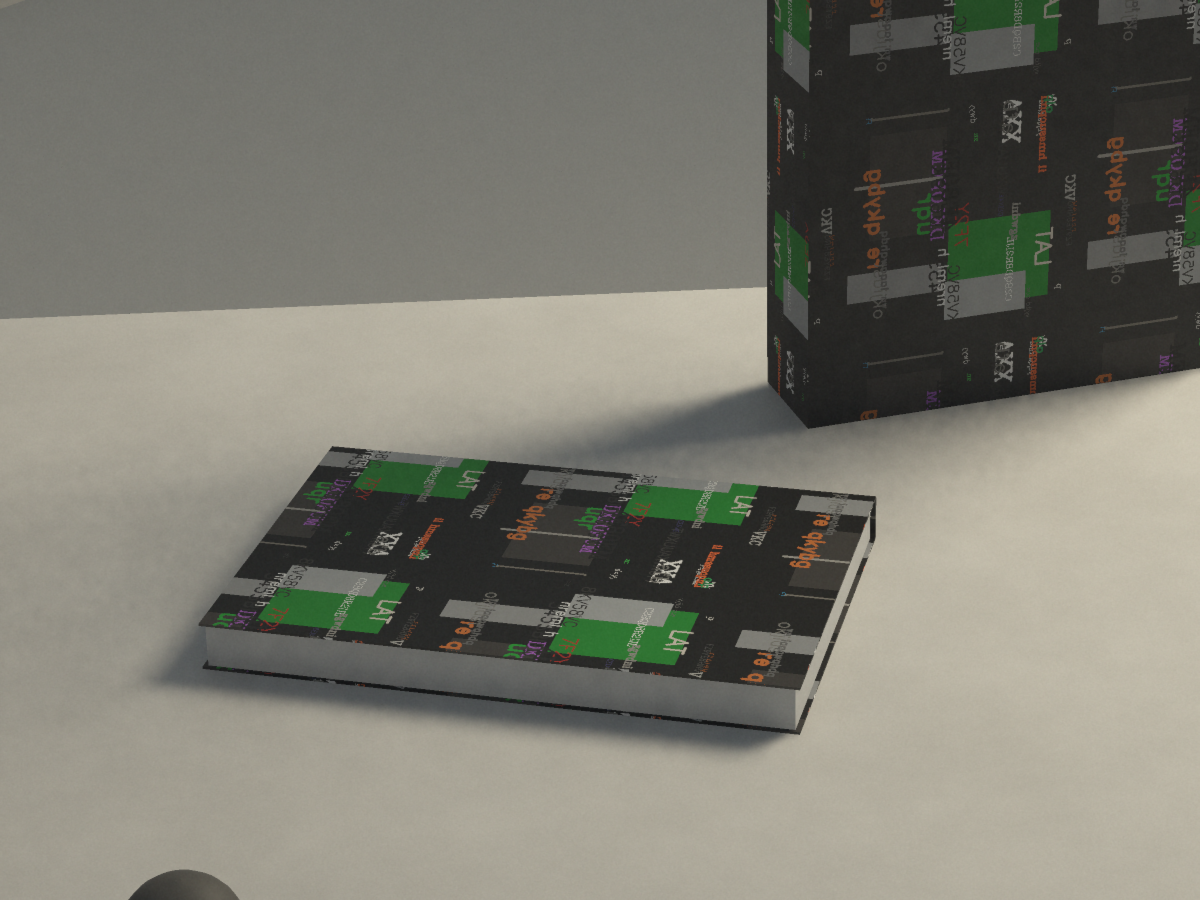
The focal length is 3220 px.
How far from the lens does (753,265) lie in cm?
401.8

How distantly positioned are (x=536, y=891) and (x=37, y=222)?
3.217 meters

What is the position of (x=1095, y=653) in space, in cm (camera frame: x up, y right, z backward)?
(-7.8, 19.1, -124.1)

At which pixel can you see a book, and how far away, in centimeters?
(550, 588), 125.7 centimeters

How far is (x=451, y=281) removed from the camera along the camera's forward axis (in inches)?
157.27

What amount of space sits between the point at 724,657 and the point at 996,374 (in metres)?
0.295

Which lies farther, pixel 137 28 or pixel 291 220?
pixel 137 28

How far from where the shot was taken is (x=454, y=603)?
1.247m

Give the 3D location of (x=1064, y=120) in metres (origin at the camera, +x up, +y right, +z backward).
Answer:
(0.143, 0.202, -1.400)

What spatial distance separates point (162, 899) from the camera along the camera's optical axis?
1030 mm

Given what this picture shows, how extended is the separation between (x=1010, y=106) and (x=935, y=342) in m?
0.111

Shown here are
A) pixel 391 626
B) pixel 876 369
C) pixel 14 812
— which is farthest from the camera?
pixel 876 369

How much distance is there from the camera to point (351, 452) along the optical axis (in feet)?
4.497

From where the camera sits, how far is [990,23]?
1369 mm

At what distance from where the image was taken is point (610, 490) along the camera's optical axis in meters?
1.332

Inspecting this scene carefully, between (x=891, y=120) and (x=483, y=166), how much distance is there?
3002mm

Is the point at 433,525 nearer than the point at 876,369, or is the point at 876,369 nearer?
the point at 433,525

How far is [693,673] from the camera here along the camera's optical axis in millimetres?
1194
